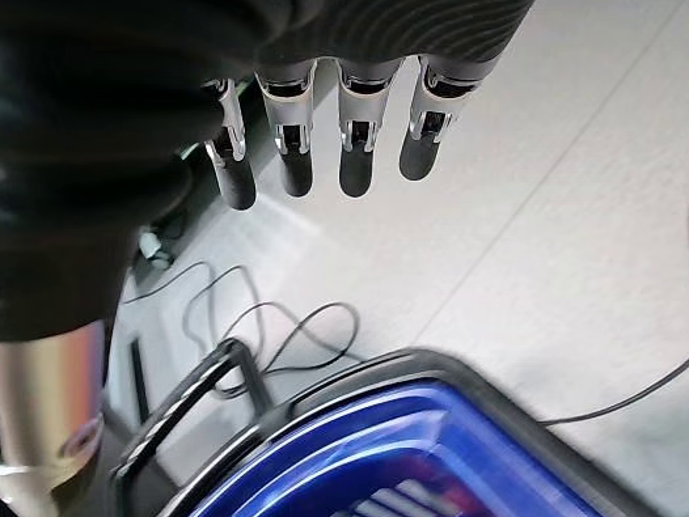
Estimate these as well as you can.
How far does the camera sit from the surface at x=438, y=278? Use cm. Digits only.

68.8

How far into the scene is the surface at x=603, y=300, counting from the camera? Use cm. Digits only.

53.4

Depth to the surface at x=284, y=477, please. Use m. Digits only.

0.238

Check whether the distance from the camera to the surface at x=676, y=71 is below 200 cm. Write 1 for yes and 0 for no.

1

